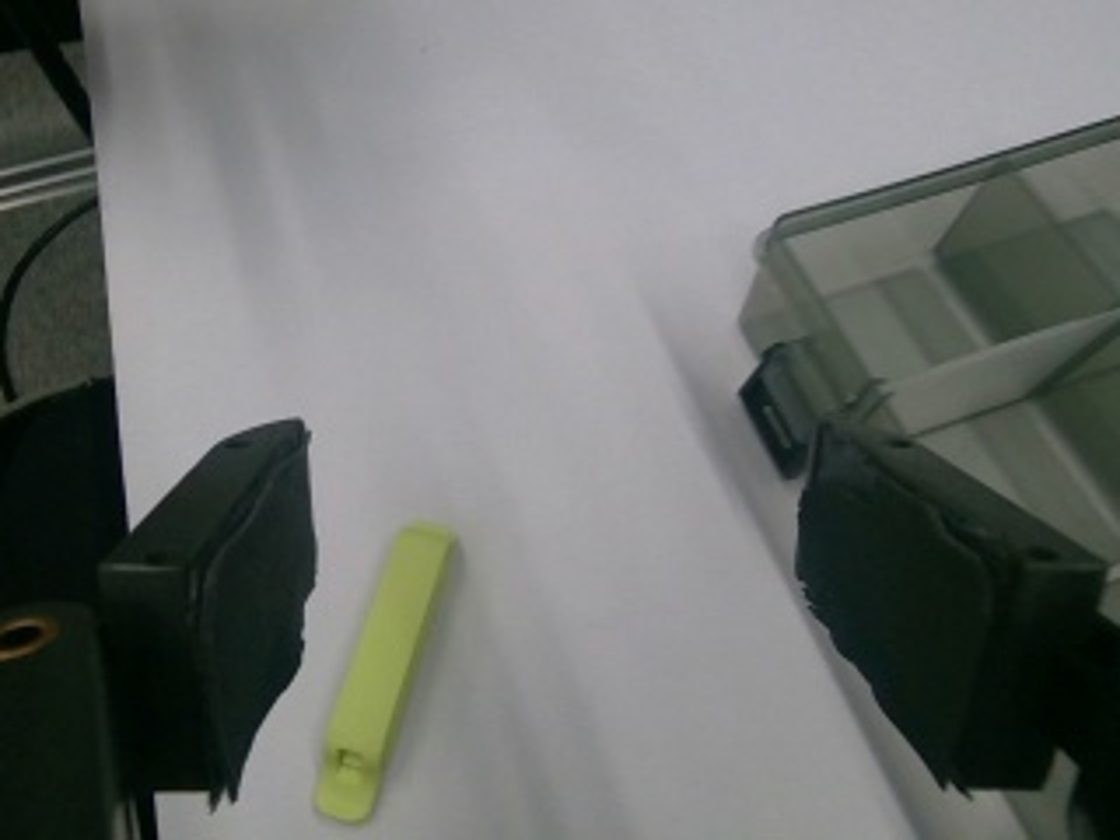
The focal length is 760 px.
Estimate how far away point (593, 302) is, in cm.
22.2
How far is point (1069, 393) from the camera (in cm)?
19.0
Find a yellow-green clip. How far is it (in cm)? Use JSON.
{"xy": [386, 670], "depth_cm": 16.9}
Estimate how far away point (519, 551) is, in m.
0.190
